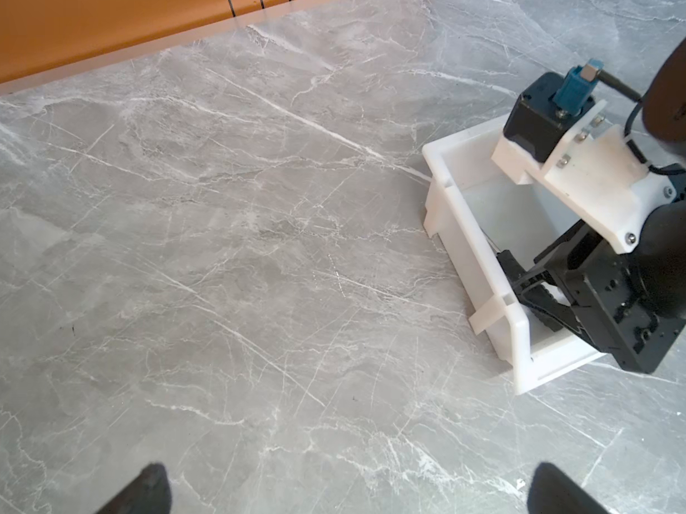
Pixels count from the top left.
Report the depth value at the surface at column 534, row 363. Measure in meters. Roughly 0.250 m
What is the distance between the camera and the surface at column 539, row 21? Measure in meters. Roughly 0.425 m
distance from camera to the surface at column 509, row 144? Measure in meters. Roughly 0.221 m
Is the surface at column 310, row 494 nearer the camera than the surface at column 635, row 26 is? Yes
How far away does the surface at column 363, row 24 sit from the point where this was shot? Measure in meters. Roughly 0.443 m
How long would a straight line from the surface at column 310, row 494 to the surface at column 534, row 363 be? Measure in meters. Roughly 0.186 m
